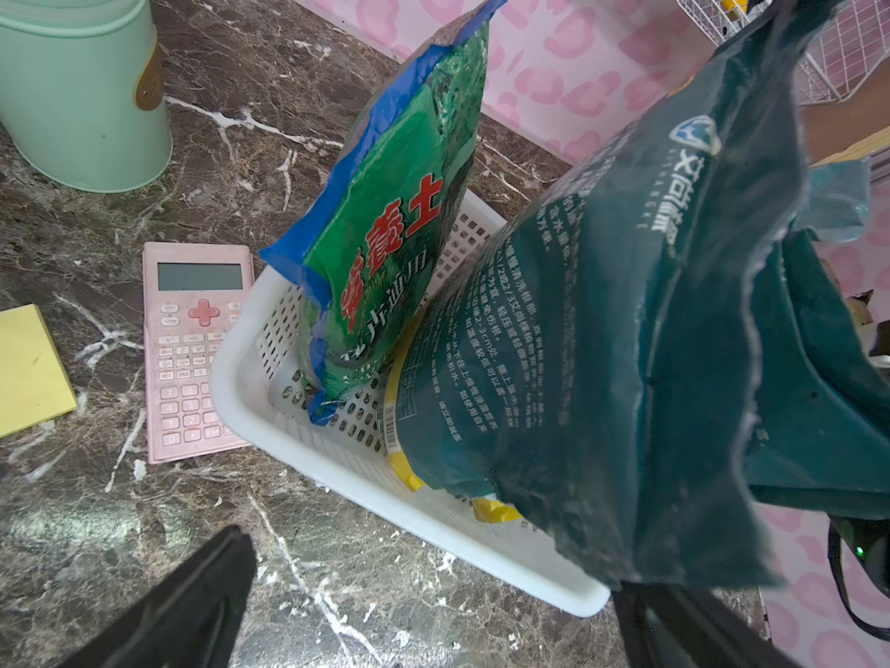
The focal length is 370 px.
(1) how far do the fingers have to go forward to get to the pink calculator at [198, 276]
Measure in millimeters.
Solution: Something like 233 mm.
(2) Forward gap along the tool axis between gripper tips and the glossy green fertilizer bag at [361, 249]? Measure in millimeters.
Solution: 98 mm along the approach axis.
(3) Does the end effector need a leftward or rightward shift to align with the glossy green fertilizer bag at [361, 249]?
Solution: I'd say left.
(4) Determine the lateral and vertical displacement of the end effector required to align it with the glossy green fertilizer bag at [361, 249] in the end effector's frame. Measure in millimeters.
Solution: Move 29 mm to the left and 45 mm up.
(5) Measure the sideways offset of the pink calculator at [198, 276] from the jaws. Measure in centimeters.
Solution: It comes to 19.0 cm to the left.
